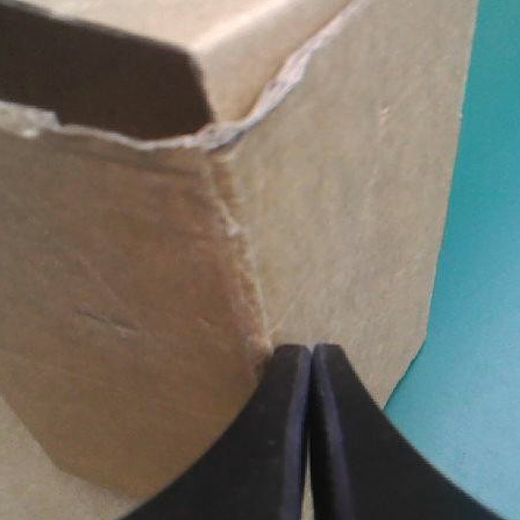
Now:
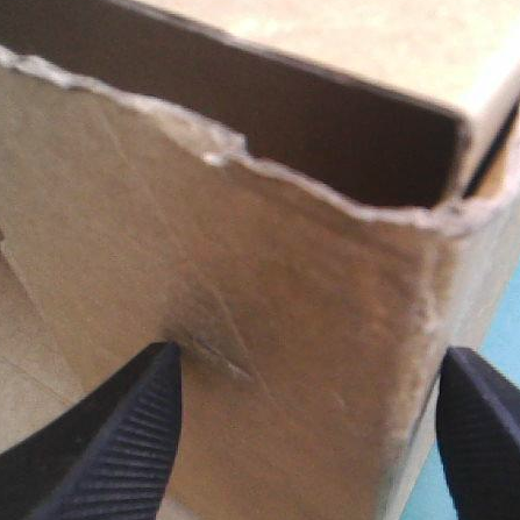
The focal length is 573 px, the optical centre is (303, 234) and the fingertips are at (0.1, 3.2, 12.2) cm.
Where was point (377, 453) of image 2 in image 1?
[247, 361]
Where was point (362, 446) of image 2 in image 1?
[235, 360]
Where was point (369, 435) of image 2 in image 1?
[235, 347]
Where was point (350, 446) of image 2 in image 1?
[228, 364]
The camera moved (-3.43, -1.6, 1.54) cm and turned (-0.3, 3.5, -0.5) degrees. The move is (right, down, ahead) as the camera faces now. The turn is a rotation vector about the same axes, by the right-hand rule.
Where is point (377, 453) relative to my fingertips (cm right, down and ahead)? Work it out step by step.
In image 1: (247, 361)
Lens distortion: small
Corrected for the turn = (247, 361) rotated by (0.3, -3.5, 0.5) degrees = (210, 358)
Disparity in x = 210 − 377 = -167 px
Pixels from centre = 210 − 303 = -93 px
Depth = (focal length × move right − pixels from centre × move ahead) / disparity = (573 × (-3.43) − (-93) × 1.54) / (-167) = (-1965.39 − (-143.22)) / (-167) = -1822.17 / (-167) = 10.9 cm
Right of the camera = (x − centre x) × depth / focal length = (377 − 303) × 10.9 / 573 = 1.4 cm
Down from the camera = (y − centre y) × depth / focal length = (453 − 234) × 10.9 / 573 = 4.2 cm
Offset = (right, down, depth) − fingertips = (1.4, 4.2, 10.9) − (0.1, 3.2, 12.2) = (1.3, 1.0, -1.3) cm
If I closed now, would that point be between the fingertips? yes
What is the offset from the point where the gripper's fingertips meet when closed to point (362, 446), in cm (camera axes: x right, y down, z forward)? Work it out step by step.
In image 1: (235, 360)
Lens distortion: small
Corrected for the turn = (235, 360) rotated by (0.3, -3.5, 0.5) degrees = (198, 357)
Disparity in x = 198 − 362 = -164 px
Pixels from centre = 198 − 303 = -105 px
Depth = (focal length × move right − pixels from centre × move ahead) / disparity = (573 × (-3.43) − (-105) × 1.54) / (-164) = (-1965.39 − (-161.7)) / (-164) = -1803.69 / (-164) = 11.0 cm
Right of the camera = (x − centre x) × depth / focal length = (362 − 303) × 11.0 / 573 = 1.1 cm
Down from the camera = (y − centre y) × depth / focal length = (446 − 234) × 11.0 / 573 = 4.1 cm
Offset = (right, down, depth) − fingertips = (1.1, 4.1, 11.0) − (0.1, 3.2, 12.2) = (1.0, 0.9, -1.2) cm
If I closed now, would that point be between the fingertips? yes
